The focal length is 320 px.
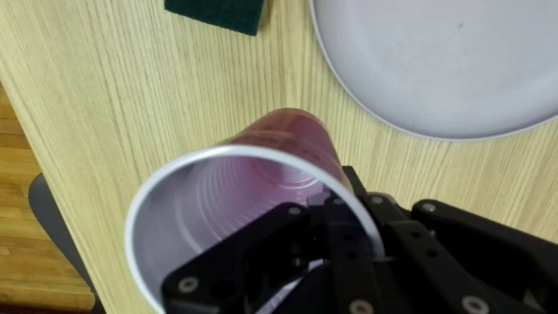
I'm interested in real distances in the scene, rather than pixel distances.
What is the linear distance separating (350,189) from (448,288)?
0.04 metres

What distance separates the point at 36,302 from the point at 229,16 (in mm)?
1959

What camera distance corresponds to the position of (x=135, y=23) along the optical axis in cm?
25.9

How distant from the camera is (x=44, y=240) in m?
1.37

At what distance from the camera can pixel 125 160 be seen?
0.32 m

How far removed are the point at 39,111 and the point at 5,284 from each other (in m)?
1.77

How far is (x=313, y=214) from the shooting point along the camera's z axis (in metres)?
0.13

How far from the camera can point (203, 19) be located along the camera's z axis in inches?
9.43

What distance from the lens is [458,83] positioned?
26.7 cm

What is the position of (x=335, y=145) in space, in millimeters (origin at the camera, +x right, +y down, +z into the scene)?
(52, -11, 302)

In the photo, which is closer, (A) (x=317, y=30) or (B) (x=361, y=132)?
(A) (x=317, y=30)

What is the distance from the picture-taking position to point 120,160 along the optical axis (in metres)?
0.32

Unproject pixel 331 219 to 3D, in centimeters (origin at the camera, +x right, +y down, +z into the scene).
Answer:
(1.8, 2.2, 11.2)

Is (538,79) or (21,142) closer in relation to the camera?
(538,79)

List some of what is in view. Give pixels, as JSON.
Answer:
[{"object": "cup", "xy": [291, 127]}]

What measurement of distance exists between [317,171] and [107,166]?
294 millimetres

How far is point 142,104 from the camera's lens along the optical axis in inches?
11.52
